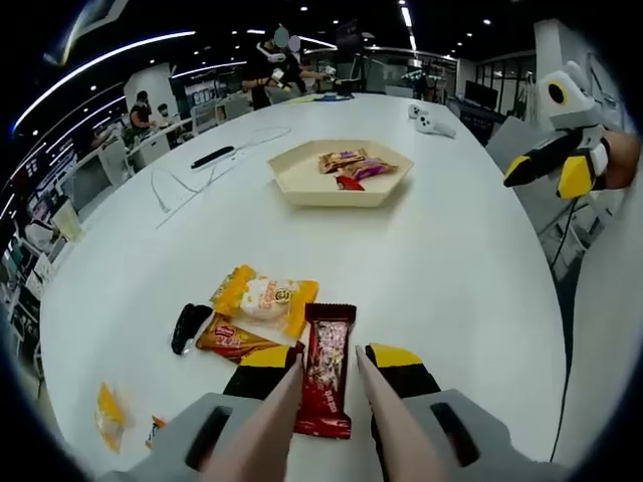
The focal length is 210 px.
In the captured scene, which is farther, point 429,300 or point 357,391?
point 429,300

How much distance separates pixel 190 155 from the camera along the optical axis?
1.738ft

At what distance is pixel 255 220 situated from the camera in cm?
24.9

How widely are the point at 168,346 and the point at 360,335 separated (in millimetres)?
167

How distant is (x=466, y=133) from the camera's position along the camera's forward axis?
1.920 feet

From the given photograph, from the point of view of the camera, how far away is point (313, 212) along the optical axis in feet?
0.828

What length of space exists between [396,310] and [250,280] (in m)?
0.122

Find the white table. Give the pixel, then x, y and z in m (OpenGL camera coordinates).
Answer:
[452,271], at (0.121, -0.024, -0.178)

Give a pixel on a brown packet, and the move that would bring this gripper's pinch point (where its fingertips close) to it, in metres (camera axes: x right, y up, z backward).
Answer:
(342,159), offset (0.027, 0.187, -0.186)

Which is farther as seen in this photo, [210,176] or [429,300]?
[210,176]

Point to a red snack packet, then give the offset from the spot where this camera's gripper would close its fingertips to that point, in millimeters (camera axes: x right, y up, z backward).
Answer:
(328, 377), offset (3, -30, 10)

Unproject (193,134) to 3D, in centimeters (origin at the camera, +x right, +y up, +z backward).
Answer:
(-171.5, 145.3, -205.7)

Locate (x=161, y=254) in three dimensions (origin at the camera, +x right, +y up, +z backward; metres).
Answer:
(-0.218, -0.010, -0.218)

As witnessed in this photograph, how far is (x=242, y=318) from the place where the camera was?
151 mm

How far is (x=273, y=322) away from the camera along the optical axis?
0.487ft

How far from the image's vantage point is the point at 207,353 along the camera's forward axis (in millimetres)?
134

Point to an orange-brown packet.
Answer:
(233,339)

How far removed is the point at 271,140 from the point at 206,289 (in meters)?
0.452

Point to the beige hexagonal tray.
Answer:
[301,186]

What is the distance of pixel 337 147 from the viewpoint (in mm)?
362

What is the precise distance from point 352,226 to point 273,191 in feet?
0.450

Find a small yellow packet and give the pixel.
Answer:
(109,414)

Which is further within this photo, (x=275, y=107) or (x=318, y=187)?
(x=275, y=107)
